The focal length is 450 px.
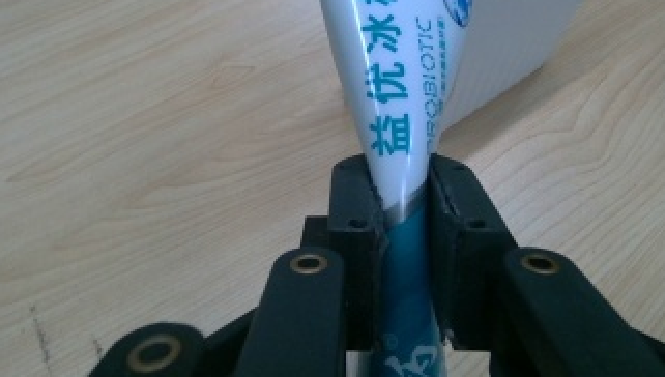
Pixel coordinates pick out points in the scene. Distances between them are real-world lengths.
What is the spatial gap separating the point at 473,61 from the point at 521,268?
17.3 centimetres

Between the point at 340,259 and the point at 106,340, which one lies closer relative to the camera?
the point at 340,259

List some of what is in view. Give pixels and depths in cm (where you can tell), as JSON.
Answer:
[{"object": "white bin", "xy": [523, 17], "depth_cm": 21.7}, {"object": "toothpaste tube", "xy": [396, 75]}]

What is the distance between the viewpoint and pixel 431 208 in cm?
9.3

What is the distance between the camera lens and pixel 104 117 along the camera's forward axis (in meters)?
0.284

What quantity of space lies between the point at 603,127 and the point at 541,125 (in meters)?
0.040

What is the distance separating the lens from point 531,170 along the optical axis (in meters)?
0.261

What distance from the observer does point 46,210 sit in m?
0.253

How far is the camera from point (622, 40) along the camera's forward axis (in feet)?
1.025

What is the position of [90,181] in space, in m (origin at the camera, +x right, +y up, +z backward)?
(-0.138, 0.004, -0.262)

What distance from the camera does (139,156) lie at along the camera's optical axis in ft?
0.884

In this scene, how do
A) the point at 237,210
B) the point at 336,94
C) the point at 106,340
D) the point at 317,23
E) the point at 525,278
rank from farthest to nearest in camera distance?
the point at 317,23, the point at 336,94, the point at 237,210, the point at 106,340, the point at 525,278

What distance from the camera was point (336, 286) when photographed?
0.221 ft

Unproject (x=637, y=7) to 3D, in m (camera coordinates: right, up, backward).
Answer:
(0.236, 0.141, -0.330)

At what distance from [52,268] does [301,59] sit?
0.625 ft

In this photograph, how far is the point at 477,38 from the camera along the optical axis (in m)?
0.204

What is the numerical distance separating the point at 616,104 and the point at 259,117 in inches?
9.14

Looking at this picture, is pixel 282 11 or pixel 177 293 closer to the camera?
pixel 177 293
